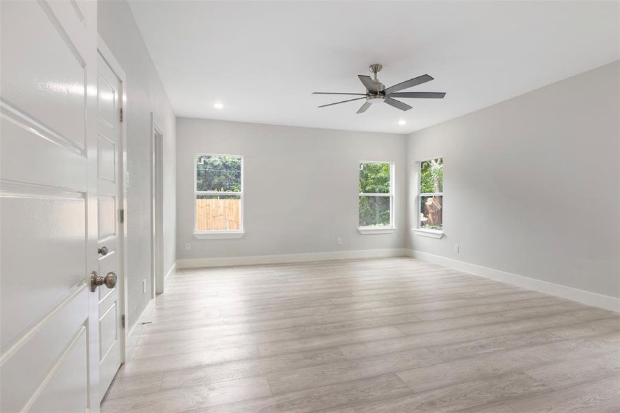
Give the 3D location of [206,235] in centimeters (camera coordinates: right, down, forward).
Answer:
(-184, 52, 553)

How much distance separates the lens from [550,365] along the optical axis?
87.0 inches

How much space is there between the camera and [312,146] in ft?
20.2

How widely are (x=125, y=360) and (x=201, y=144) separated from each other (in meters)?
4.03

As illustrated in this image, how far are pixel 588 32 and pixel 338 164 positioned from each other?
13.5 ft

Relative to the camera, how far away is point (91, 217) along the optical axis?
947 millimetres

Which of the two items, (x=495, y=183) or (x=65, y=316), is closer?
(x=65, y=316)

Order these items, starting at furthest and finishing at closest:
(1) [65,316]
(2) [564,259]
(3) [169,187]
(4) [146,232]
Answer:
(3) [169,187] → (2) [564,259] → (4) [146,232] → (1) [65,316]

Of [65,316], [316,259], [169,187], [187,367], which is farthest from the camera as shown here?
[316,259]

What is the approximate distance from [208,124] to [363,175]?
10.6 ft

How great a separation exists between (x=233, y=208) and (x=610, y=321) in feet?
17.2

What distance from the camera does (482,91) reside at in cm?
414

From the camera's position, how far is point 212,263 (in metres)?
5.56

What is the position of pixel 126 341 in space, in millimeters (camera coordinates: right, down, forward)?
(-1324, 974, 2234)

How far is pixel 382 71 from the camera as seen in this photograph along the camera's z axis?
350 centimetres

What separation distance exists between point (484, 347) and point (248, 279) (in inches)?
126

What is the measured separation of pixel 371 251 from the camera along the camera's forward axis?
6.52 metres

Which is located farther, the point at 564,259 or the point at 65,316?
the point at 564,259

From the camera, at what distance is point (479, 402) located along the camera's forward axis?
1808mm

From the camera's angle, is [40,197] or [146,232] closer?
[40,197]

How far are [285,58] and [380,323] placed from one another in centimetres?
281

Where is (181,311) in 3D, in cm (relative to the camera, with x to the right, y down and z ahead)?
(-137, 112, 330)

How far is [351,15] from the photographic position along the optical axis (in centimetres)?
249
